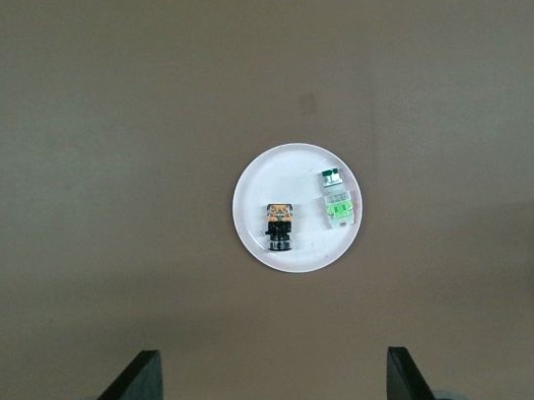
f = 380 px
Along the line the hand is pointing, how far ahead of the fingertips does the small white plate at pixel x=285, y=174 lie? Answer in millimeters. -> Around 397 mm.
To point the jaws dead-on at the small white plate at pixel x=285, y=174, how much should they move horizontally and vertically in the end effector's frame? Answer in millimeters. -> 13 mm to the left / 83 mm up.
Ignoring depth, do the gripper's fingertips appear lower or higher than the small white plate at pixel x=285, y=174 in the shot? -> Lower.
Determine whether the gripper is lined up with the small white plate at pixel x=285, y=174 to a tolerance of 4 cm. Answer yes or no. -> No.
